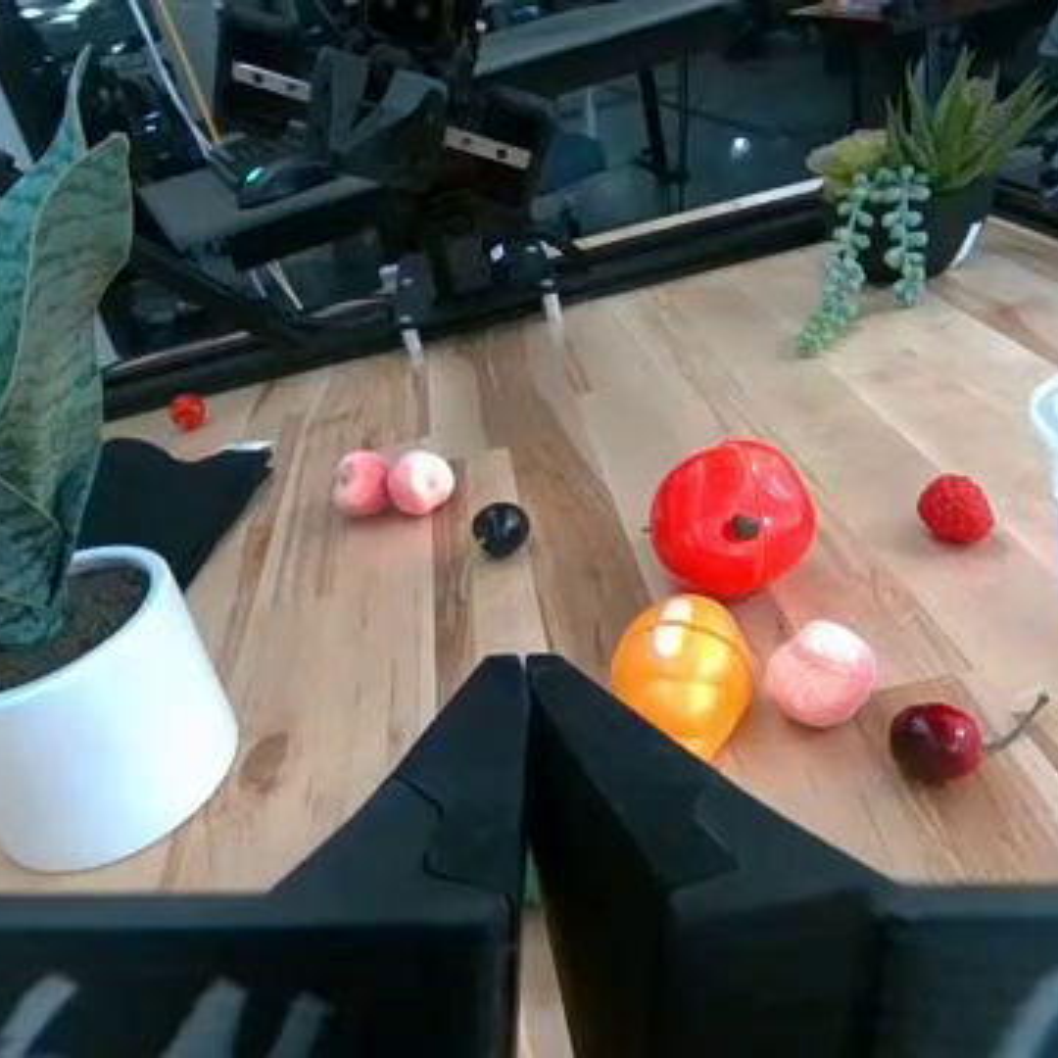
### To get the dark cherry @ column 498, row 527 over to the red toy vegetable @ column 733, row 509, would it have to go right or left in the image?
right

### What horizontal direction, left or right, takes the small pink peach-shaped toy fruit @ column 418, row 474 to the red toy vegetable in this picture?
right

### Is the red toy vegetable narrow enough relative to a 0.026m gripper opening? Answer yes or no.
no

